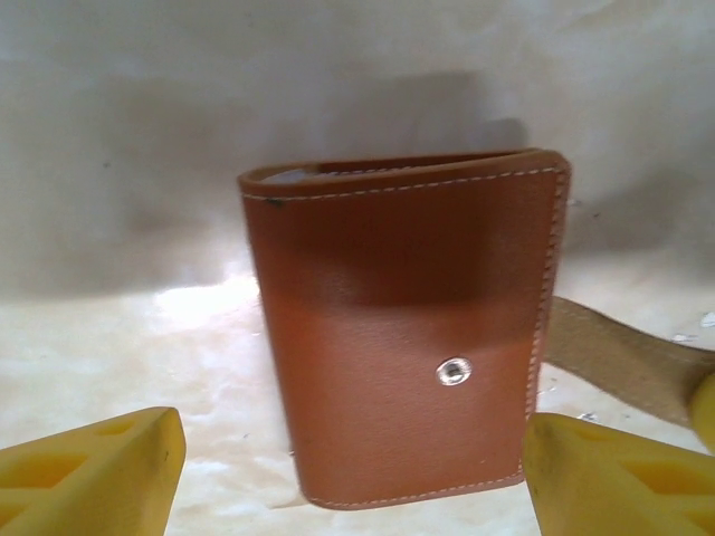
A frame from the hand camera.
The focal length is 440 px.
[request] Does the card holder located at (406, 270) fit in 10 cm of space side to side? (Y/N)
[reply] Y.
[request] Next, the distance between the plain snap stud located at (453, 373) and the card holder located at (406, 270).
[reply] 3.4 cm.
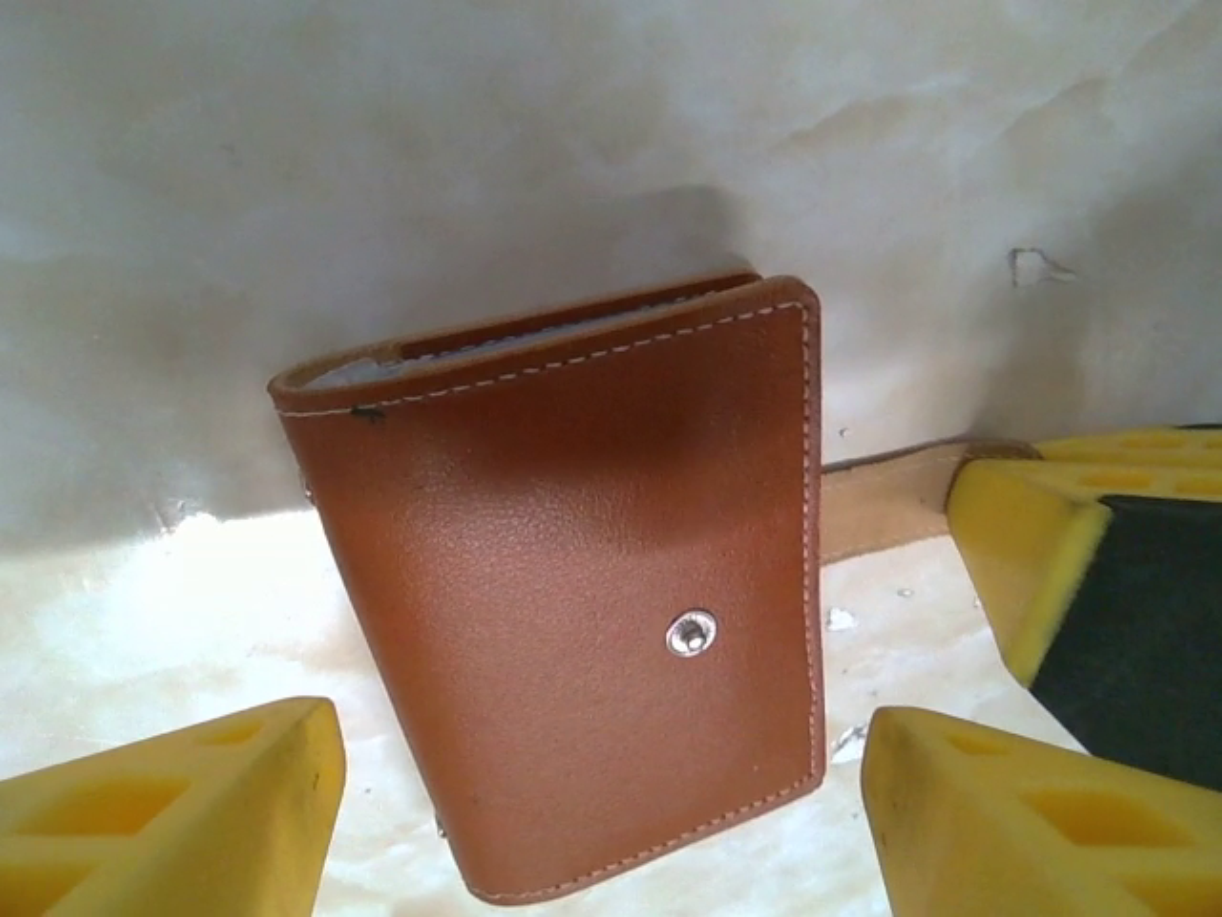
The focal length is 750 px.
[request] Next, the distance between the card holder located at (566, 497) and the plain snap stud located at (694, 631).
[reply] 3.4 cm.
